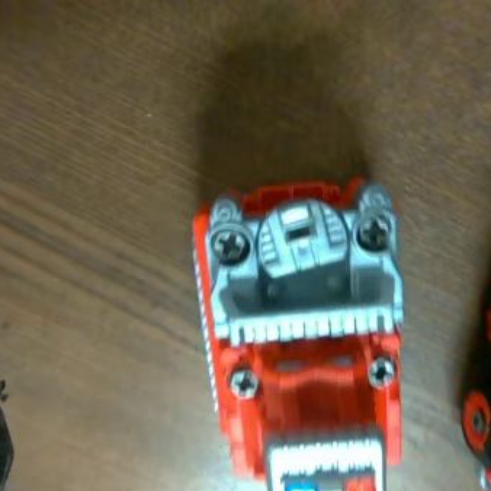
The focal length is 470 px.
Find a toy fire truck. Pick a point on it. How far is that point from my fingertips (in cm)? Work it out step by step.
Where the fingertips would meet: pixel (235, 432), depth ~ 9.5 cm
Toy fire truck: pixel (297, 268), depth ~ 12.9 cm
Forward = object depth - fingertip depth = 12.9 - 9.5 = 3.4 cm
Right of the fingertips ~ 1.7 cm
Down from the fingertips ~ -3.3 cm
Straight-line distance = sqrt(forward**2 + right**2 + down**2) = sqrt(3.4**2 + 1.7**2 + (-3.3)**2) = 5.0 cm
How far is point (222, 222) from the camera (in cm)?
13.0
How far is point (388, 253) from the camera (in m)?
0.128
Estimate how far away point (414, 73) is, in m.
0.171
